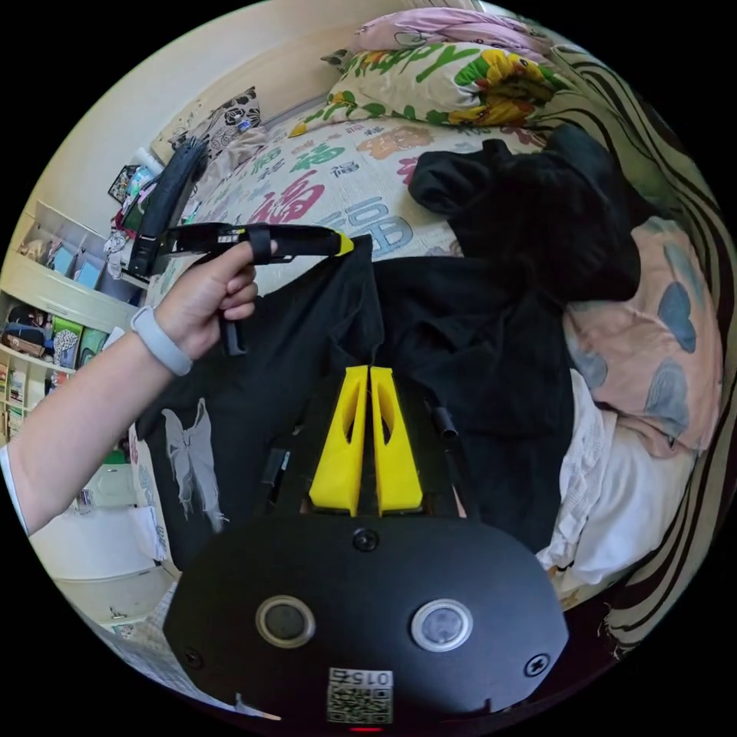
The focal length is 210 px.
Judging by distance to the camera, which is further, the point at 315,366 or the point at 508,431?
the point at 315,366

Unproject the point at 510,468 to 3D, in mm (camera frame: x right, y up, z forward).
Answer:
(138, -93, 174)

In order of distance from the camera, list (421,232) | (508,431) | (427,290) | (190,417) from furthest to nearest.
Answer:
(190,417), (421,232), (427,290), (508,431)

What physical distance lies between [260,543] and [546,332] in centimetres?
26.6

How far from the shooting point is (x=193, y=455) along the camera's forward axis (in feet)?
1.212

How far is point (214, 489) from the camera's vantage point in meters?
0.334

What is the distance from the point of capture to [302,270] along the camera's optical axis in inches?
13.42

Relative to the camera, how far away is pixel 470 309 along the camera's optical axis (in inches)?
8.67

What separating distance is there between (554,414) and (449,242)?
0.884 ft

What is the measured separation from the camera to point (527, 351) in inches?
7.23

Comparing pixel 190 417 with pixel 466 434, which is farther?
pixel 190 417

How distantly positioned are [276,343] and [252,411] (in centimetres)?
11.9

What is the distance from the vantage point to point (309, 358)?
0.292 metres

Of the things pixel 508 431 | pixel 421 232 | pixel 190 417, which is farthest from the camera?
pixel 190 417

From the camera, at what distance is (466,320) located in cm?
21.6

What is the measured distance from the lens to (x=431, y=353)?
0.692 feet

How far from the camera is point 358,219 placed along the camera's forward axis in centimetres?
33.2

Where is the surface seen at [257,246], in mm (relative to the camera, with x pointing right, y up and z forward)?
(-109, 123, 170)

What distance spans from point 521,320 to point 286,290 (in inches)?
13.25

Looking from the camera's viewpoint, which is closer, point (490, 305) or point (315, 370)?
point (490, 305)

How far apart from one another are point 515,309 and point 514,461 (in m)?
0.156

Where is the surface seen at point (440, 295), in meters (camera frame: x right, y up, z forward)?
(0.079, 0.088, 0.229)

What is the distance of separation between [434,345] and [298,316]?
0.203 metres
